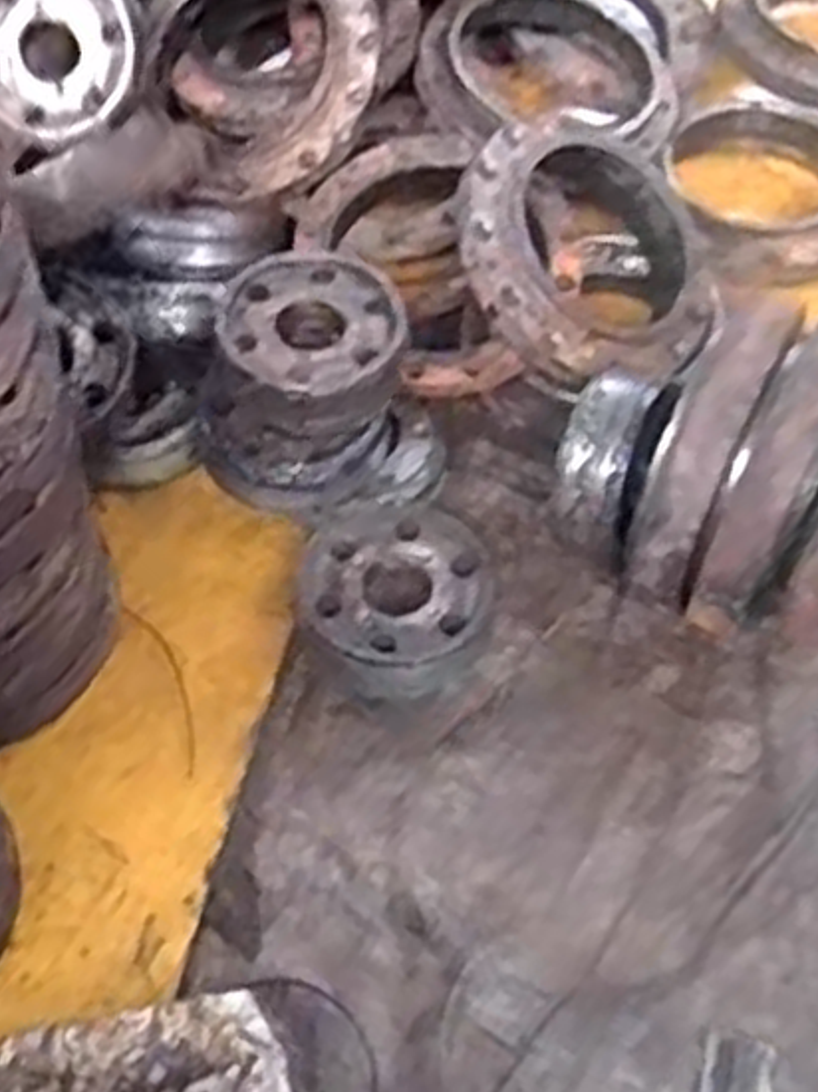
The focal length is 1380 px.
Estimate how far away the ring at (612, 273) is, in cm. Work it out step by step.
Edges: (565, 118), (565, 397)
True size ≈ 19.5 cm
Apparent size = 397 − 118 = 279 px
Distance = focal length × true size / apparent size = 1380 × 19.5 / 279 = 96.5 cm
